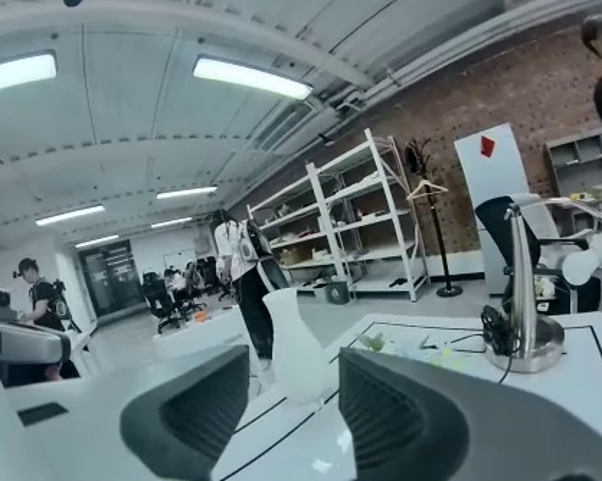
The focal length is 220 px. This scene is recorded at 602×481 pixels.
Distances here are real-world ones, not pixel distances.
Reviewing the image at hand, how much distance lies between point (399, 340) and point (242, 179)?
5.169 m

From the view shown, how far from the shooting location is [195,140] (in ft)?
9.240

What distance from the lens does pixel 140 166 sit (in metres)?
2.888

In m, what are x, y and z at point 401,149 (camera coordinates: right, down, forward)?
(1.319, -1.203, 2.600)

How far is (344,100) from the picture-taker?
8.273 ft

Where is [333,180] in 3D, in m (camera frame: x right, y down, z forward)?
(0.528, -0.972, 3.436)

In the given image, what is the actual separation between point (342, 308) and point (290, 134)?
103.35 inches

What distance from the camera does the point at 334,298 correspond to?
2.896m

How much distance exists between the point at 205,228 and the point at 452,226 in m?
5.533

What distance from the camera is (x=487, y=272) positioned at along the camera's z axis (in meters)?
1.692

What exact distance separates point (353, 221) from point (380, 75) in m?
2.161

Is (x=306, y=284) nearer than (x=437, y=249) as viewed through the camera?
No

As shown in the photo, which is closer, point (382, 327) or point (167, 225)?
point (382, 327)

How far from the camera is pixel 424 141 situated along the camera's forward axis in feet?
7.753

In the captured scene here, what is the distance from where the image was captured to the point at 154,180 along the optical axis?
3.599 metres

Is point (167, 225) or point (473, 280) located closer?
point (473, 280)

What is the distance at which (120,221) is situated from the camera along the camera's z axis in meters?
4.461

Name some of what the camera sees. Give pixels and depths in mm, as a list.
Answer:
- vase (298, 343): 347 mm
- flowers (379, 343): 326 mm
